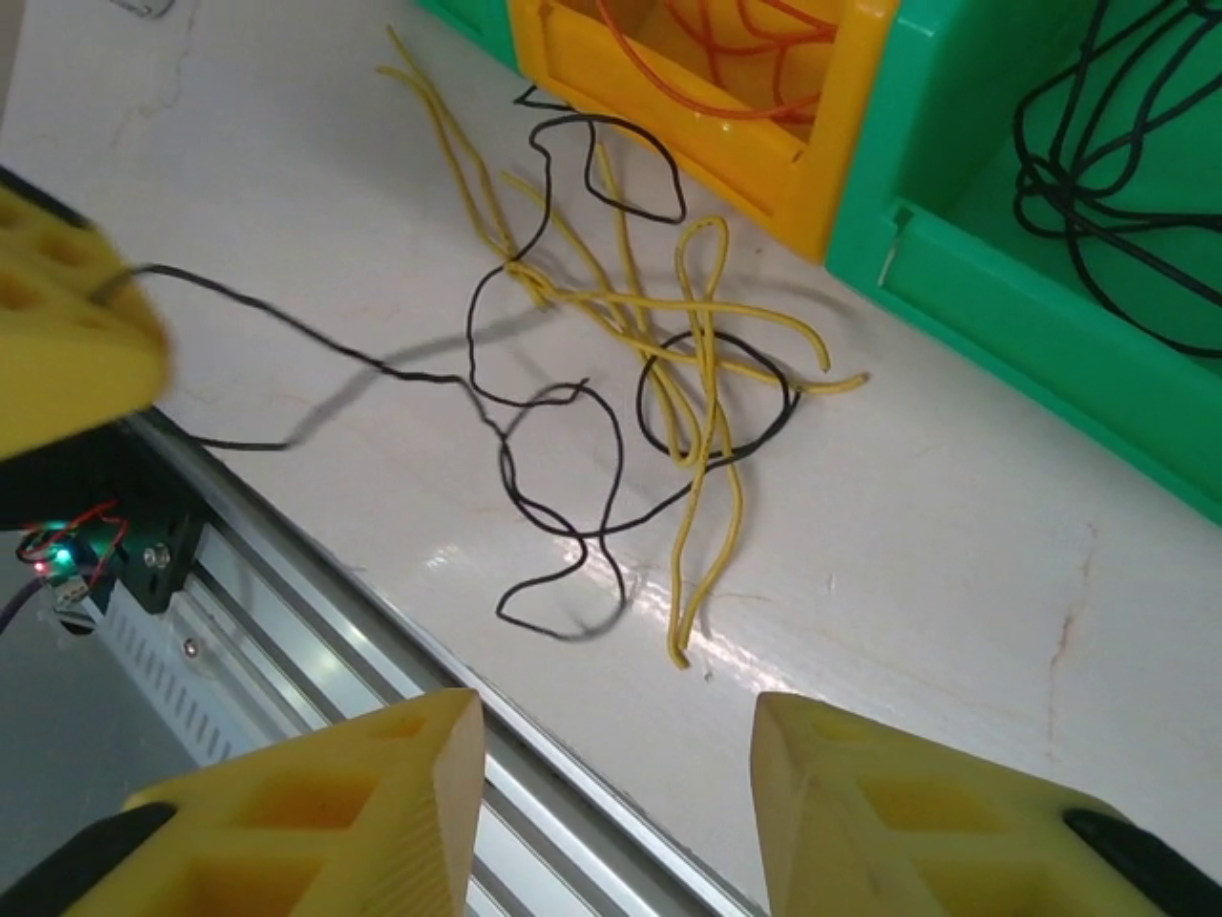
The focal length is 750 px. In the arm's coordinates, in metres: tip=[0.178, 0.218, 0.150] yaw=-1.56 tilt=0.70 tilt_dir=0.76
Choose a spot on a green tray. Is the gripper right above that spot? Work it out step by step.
Green tray: pixel (930, 239)
Going straight down, the gripper lands at: (857, 590)
Offset right in the image ≈ 0.026 m
Offset up in the image ≈ 0.083 m
Image right, in the arm's axes = (cos(yaw), sin(yaw)) = (cos(-1.56), sin(-1.56)) = (0.011, -1.000)
Image up, in the arm's axes = (-sin(yaw), cos(yaw)) = (1.000, 0.011)
Move = offset right × image right + offset up × image up = 0.026 × (0.011, -1.000) + 0.083 × (1.000, 0.011) = (0.083, -0.025) m
Target = tip + move = (0.178, 0.218) + (0.083, -0.025) = (0.261, 0.193) m
Distance to move = √(0.083² + (-0.025)²) = 0.087 m
Lined up (within 0.02 m)? 0.087 ≥ 0.02, so no
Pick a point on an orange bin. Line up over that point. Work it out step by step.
Orange bin: pixel (778, 167)
Going straight down, the gripper lands at: (857, 590)
Offset right in the image ≈ -0.009 m
Offset up in the image ≈ 0.107 m
Image right, in the arm's axes = (cos(yaw), sin(yaw)) = (cos(-1.56), sin(-1.56)) = (0.011, -1.000)
Image up, in the arm's axes = (-sin(yaw), cos(yaw)) = (1.000, 0.011)
Move = offset right × image right + offset up × image up = -0.009 × (0.011, -1.000) + 0.107 × (1.000, 0.011) = (0.107, 0.010) m
Target = tip + move = (0.178, 0.218) + (0.107, 0.010) = (0.285, 0.228) m
Distance to move = √(0.107² + 0.010²) = 0.107 m
Lined up to begin with (within 0.02 m)? 0.107 ≥ 0.02, so no
